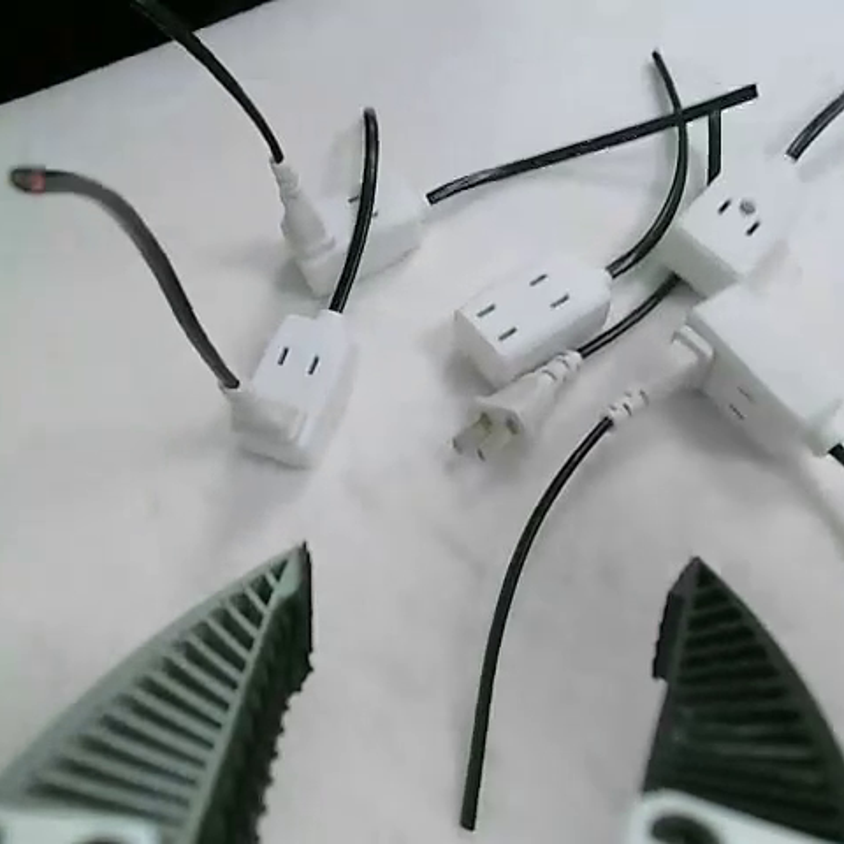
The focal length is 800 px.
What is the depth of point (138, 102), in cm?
37.4
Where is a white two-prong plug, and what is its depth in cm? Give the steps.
Location: (287, 414)
Endpoints: (253, 450), (346, 331)
Size in the image = √((346 − 253)² + (450 − 331)²) = 151 px
Actual size ≈ 5.4 cm
Distance = focal length × actual size ÷ size in the image = 800 × 5.4 ÷ 151 = 28.6 cm
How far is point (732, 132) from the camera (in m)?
0.315
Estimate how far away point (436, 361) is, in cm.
29.3
